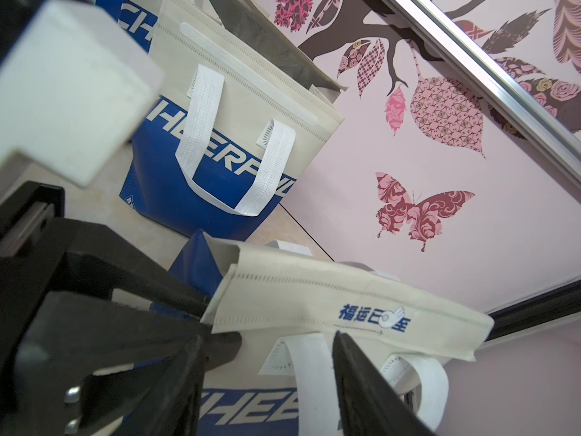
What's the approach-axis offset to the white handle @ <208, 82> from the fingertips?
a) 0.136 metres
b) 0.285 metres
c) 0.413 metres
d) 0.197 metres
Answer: d
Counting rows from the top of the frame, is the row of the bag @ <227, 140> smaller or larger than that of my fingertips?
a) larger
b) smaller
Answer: b
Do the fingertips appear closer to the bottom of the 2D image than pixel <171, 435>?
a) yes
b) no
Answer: b
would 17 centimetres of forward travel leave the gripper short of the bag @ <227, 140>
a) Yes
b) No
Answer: a
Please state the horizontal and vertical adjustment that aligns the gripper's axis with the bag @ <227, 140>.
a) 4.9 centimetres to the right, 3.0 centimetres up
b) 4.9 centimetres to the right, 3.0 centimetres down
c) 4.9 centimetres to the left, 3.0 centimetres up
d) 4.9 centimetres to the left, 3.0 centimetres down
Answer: c
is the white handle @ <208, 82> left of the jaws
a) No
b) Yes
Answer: b
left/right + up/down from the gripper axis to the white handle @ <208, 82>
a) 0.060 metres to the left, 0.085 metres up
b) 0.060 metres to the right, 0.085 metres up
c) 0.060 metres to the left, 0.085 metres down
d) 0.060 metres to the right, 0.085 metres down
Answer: a
